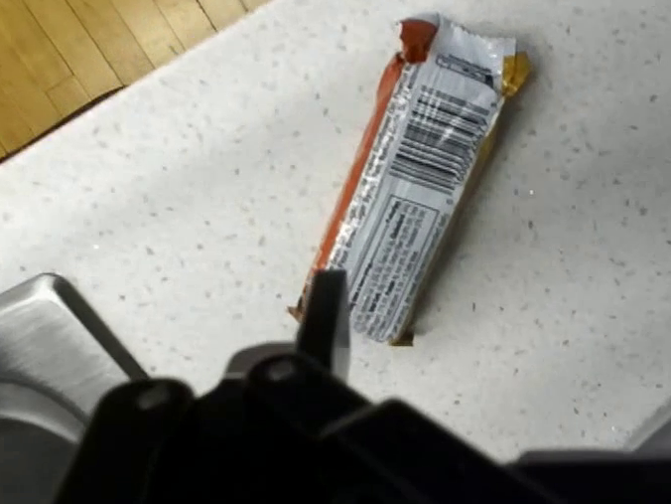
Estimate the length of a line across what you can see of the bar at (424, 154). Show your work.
True size ≈ 11.3 cm
Edges: (358, 334), (471, 30)
Size in the image = sqrt((471 - 358)^2 + (334 - 30)^2) = 324 px
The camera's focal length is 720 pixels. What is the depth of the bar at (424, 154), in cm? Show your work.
Distance from the camera = focal length * true size / size in the image = 720 * 11.3 / 324 = 25.1 cm
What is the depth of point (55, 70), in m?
1.145
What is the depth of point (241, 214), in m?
0.275
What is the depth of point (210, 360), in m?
0.296
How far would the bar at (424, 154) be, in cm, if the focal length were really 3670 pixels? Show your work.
Distance from the camera = focal length * true size / size in the image = 3670 * 11.3 / 324 = 128.0 cm
